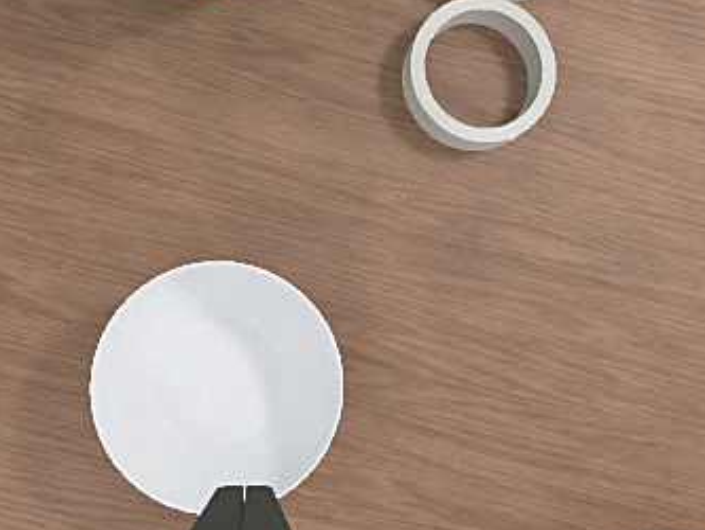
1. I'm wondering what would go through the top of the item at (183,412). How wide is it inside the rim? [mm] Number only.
137
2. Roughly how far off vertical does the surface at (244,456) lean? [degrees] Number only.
51
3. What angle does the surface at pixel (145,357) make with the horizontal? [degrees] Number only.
38
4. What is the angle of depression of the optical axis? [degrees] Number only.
80
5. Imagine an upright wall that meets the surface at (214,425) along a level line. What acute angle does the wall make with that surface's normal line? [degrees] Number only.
0
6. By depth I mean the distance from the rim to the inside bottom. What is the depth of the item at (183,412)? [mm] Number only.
52
